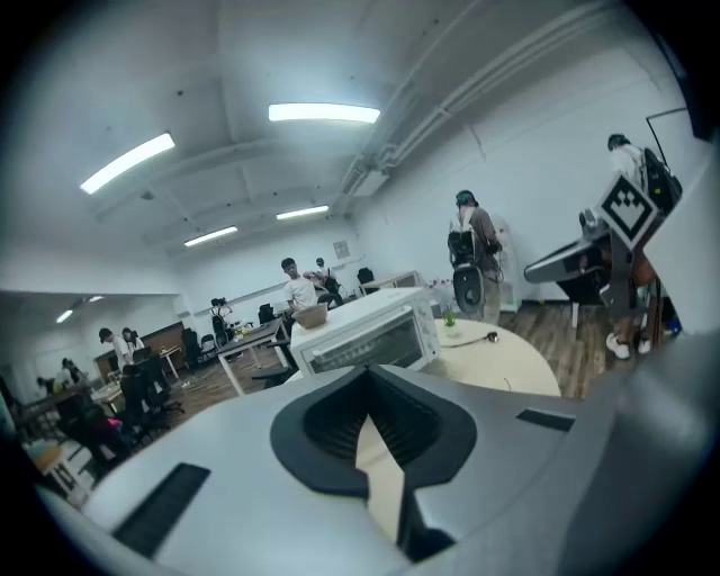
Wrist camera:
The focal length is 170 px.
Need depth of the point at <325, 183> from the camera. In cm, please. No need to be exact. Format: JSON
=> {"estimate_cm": 373}
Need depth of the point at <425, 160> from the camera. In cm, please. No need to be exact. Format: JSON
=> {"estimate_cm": 254}
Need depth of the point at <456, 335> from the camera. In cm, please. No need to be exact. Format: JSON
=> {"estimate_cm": 63}
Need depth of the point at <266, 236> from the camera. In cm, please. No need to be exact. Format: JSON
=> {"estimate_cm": 436}
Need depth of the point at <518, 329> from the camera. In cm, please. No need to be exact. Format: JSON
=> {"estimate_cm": 155}
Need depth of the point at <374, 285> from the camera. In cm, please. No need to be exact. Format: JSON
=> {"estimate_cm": 359}
